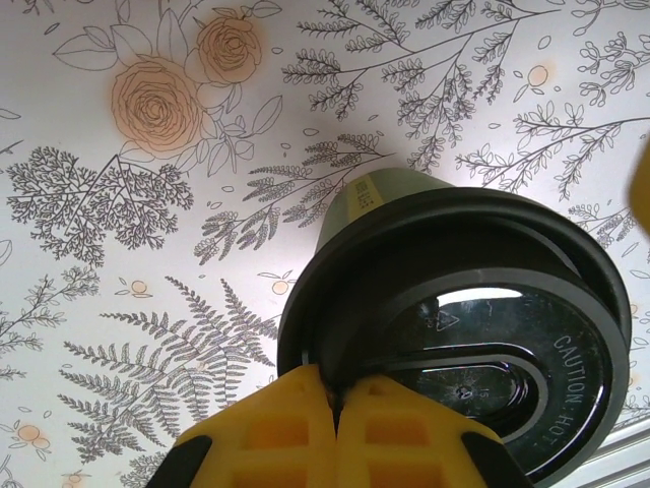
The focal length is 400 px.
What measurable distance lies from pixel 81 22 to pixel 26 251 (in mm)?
112

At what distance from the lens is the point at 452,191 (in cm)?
8.4

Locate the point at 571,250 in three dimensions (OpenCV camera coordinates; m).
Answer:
(0.057, 0.001, 0.092)

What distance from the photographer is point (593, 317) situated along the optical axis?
83 millimetres

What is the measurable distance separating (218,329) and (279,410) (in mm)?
157

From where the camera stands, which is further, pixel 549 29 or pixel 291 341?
pixel 549 29

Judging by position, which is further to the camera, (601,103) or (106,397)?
(106,397)

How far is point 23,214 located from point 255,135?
119mm

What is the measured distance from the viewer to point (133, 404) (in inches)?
9.20

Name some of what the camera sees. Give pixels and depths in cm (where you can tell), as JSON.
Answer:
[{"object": "coffee", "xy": [379, 192]}, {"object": "black lid", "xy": [457, 336], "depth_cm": 8.8}]

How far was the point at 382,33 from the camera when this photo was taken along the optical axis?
0.170 meters

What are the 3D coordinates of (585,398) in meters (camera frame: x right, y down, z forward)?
(0.064, 0.038, 0.097)

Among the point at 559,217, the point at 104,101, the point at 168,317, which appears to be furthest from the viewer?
the point at 168,317

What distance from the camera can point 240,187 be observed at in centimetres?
19.1

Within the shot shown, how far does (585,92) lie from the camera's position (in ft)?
0.604

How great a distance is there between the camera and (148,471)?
0.254 m

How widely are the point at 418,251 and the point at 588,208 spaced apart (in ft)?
0.568

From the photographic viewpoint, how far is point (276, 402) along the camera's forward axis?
7.4 centimetres
